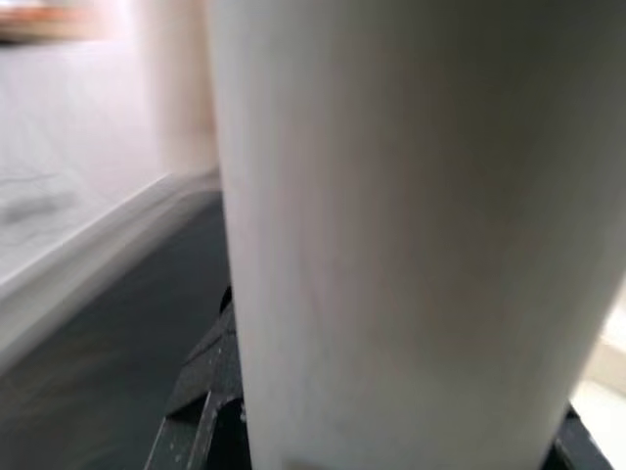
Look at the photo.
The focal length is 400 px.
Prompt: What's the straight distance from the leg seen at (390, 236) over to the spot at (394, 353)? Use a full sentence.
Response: The distance separating the leg seen at (390, 236) and the spot at (394, 353) is roughly 17 millimetres.

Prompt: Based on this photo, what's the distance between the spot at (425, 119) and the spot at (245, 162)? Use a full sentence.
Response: The direct distance between the spot at (425, 119) and the spot at (245, 162) works out to 23 millimetres.

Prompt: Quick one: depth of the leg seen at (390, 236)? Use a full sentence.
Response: The z-distance from the camera to the leg seen at (390, 236) is 48 millimetres.

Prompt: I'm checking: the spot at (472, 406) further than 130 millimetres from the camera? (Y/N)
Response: N.

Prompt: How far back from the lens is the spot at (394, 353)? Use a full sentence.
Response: The camera's distance to the spot at (394, 353) comes out to 54 millimetres.

